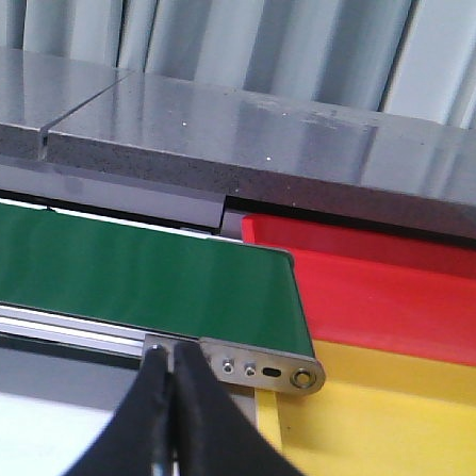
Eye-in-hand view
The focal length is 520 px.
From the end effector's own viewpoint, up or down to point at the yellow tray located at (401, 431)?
Down.
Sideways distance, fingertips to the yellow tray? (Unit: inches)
Right by 6.4 inches.
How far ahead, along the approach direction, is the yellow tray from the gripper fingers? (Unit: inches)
7.9 inches.
